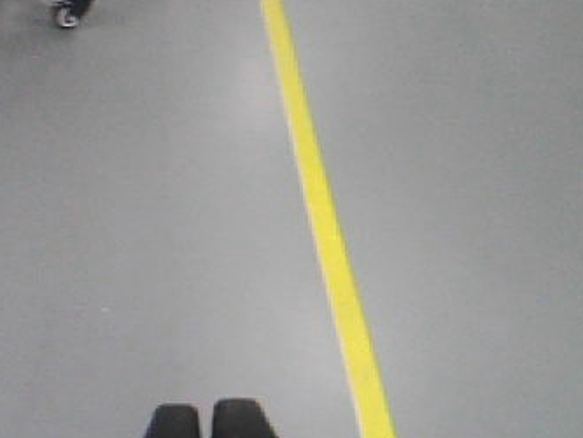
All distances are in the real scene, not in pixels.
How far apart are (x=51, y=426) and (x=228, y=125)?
802mm

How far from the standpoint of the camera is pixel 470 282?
1635 mm

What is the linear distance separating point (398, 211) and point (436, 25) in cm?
75.8

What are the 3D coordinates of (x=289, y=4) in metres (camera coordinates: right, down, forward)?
(-0.006, -0.542, 2.215)

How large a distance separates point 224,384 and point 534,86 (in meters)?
1.232

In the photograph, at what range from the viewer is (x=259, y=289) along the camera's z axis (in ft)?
4.915

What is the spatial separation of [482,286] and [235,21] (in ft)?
2.945

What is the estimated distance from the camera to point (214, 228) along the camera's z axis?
1579 millimetres

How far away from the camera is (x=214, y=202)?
162.7cm

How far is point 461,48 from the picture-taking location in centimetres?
224.1

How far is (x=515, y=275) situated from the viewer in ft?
5.510

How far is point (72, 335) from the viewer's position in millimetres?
1334

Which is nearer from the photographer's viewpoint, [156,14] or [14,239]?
[14,239]

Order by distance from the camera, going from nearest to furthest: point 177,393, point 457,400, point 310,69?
1. point 177,393
2. point 457,400
3. point 310,69

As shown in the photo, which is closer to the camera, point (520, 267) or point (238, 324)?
point (238, 324)

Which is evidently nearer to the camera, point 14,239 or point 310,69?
point 14,239

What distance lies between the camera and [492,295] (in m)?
1.625

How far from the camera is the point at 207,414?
0.109 meters

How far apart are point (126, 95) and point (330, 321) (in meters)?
0.674

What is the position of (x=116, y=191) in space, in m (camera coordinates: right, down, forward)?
(-0.325, -0.051, 1.587)

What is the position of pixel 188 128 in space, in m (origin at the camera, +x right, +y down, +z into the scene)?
(-0.211, -0.185, 1.765)

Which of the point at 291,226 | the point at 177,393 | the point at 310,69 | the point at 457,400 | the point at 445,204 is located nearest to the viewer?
the point at 177,393

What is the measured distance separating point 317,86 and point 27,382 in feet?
3.328
